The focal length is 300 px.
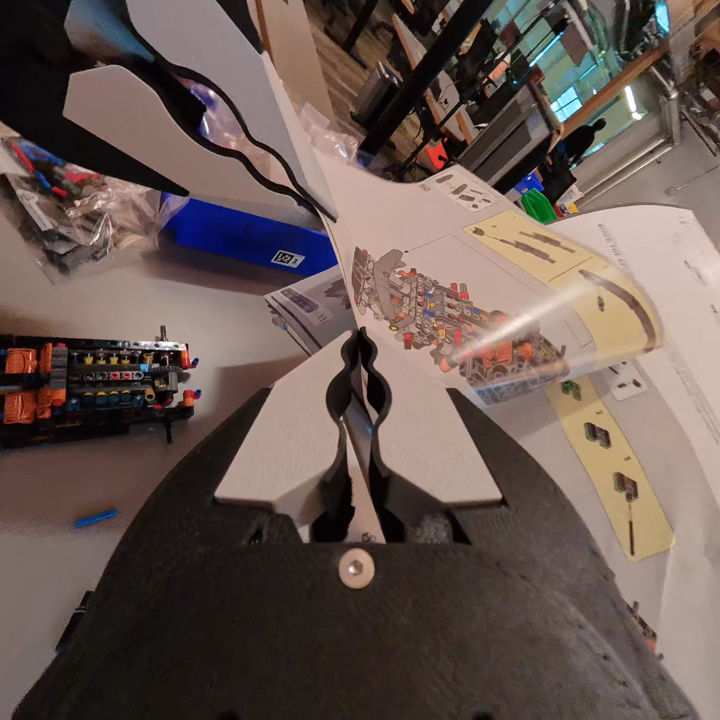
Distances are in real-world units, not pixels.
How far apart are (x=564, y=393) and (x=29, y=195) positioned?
0.474 m

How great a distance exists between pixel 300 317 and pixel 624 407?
9.32 inches

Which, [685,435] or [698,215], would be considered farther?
[698,215]

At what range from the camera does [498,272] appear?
0.191 metres

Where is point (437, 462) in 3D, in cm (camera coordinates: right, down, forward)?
(1.8, 2.4, 7.1)

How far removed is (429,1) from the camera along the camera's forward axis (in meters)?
3.853

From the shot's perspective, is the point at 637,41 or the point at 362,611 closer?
the point at 362,611

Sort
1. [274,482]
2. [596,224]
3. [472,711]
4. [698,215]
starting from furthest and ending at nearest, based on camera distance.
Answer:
[698,215] → [596,224] → [274,482] → [472,711]

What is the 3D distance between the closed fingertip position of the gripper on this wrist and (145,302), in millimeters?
287

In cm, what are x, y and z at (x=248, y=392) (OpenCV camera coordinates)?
(-13.1, 3.8, 35.5)

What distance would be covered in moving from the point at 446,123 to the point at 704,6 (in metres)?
6.032

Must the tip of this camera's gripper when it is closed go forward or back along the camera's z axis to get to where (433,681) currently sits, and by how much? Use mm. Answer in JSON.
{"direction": "back", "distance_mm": 114}

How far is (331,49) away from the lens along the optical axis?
2.922 m

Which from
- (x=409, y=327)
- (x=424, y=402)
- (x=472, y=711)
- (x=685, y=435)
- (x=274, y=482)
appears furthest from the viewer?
(x=685, y=435)

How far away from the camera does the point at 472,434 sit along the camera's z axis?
0.079 metres

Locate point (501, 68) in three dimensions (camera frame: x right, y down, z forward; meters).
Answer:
(2.007, -4.139, 4.283)

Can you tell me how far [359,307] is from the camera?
0.516 ft

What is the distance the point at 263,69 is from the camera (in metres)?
0.109

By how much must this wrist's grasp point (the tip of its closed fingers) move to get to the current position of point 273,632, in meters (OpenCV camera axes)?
(-0.013, 0.053, -0.110)

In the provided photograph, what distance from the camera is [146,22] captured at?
0.314 feet

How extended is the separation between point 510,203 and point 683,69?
8023 mm

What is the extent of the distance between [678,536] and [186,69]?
34.9 centimetres

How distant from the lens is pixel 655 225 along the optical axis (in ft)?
0.889

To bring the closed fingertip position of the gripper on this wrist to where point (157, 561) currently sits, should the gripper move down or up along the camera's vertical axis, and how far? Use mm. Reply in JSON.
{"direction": "down", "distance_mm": 51}

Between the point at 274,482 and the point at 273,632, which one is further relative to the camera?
the point at 274,482

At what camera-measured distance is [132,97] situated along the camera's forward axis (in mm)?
105

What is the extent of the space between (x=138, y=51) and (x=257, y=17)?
3.053 feet
